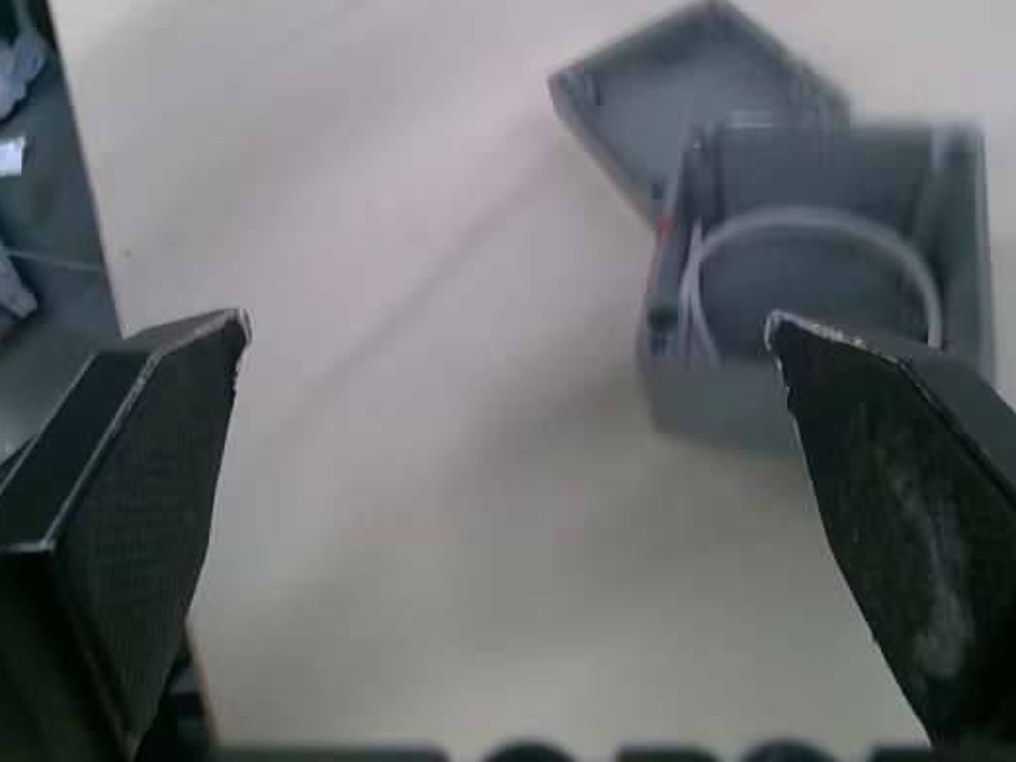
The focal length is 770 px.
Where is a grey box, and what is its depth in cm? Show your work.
Position in the image: (909, 176)
Edges: (649, 285), (989, 285)
Size in the image = 989 - 649 = 340 px
True size ≈ 7.4 cm
Depth = focal length * true size / size in the image = 770 * 7.4 / 340 = 16.8 cm
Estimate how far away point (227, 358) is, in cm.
10.0
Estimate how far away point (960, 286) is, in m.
0.171
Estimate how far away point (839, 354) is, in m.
0.087
